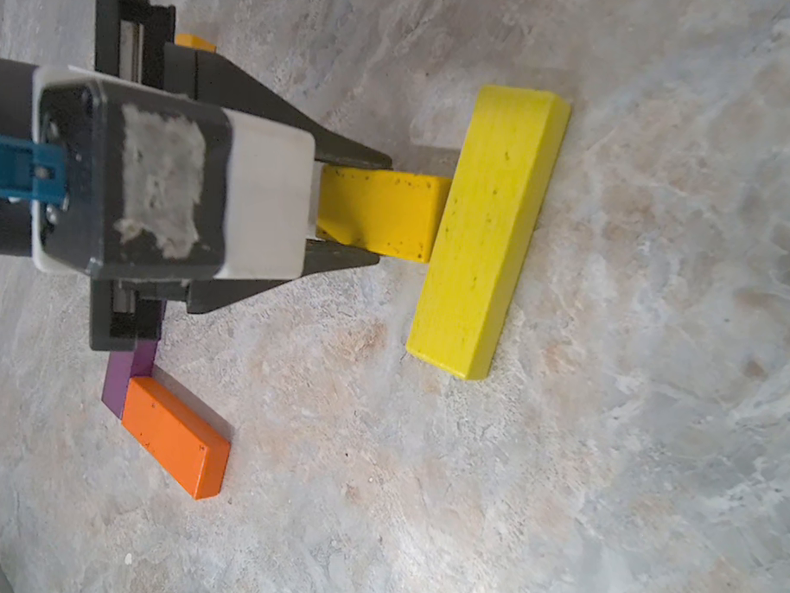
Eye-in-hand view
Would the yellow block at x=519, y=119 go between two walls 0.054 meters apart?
yes
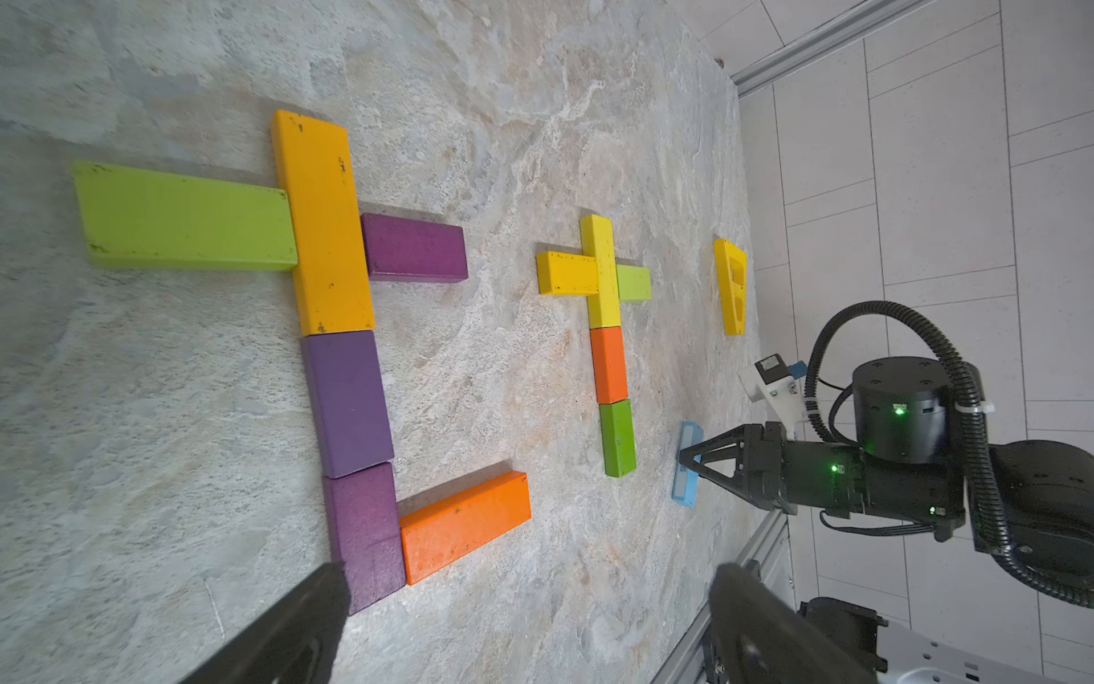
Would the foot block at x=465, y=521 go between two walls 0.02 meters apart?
no
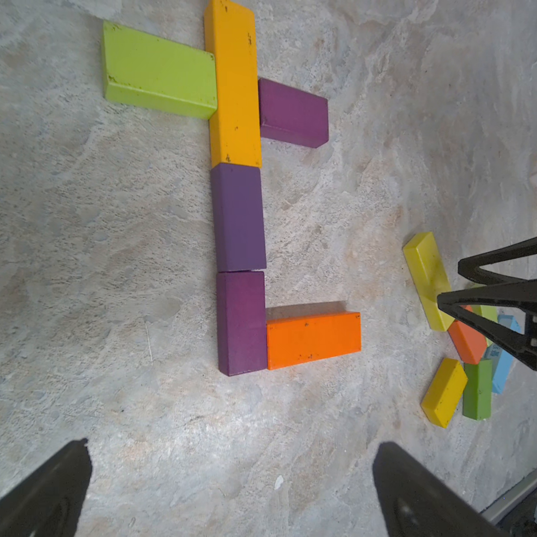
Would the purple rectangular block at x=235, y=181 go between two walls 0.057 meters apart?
yes
